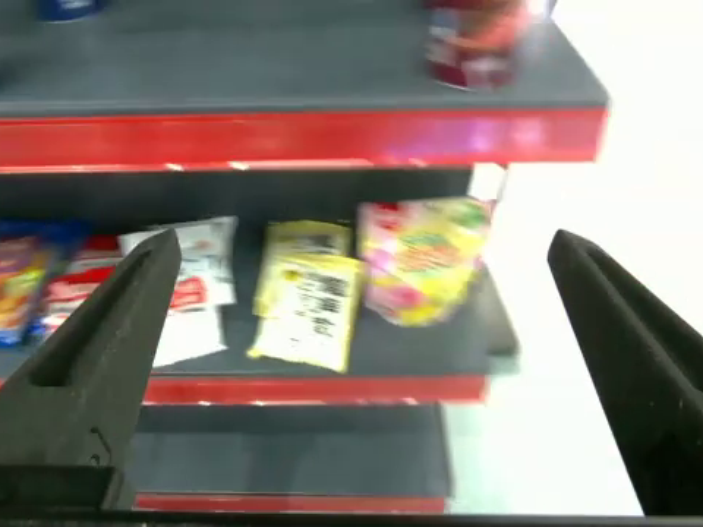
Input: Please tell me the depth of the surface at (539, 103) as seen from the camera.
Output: 13.7 inches
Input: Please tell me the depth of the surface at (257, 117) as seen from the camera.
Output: 13.4 inches
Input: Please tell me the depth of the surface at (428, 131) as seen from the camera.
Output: 13.8 inches
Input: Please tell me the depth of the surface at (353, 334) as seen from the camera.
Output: 28.2 inches
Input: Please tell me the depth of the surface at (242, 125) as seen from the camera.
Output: 13.5 inches
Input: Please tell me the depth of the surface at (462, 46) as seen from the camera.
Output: 13.3 inches
